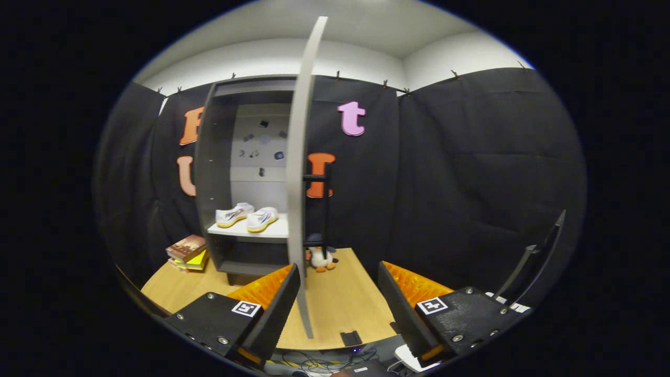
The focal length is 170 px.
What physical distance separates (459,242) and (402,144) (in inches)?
33.73

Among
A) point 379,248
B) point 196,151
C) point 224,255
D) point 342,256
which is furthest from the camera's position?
point 379,248

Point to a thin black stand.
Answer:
(325, 209)

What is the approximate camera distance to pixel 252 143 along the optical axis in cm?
69.4

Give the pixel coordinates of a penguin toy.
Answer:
[320,257]

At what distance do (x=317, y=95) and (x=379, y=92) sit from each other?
17.88 inches

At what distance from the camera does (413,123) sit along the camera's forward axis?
1043 millimetres

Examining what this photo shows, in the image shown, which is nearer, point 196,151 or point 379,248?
point 196,151

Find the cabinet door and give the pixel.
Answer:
(298, 173)

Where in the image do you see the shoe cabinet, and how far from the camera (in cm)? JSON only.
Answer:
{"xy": [212, 173], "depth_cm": 51.3}

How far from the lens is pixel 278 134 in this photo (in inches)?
28.17

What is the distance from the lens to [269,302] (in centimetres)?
8.4

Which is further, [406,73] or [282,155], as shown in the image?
[406,73]

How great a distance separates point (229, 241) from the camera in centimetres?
63.6

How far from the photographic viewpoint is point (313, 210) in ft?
3.25

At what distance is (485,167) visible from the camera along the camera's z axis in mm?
620

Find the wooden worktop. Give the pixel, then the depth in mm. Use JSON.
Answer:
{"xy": [345, 298], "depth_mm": 536}

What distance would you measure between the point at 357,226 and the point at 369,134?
0.71 metres

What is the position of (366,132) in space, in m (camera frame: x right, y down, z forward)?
(0.177, -0.473, 1.044)

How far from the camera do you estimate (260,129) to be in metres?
0.69

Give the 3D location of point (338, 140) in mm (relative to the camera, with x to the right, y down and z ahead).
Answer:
(-7, -394, 1016)

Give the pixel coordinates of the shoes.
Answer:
[244,212]

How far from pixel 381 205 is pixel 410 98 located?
3.194 ft
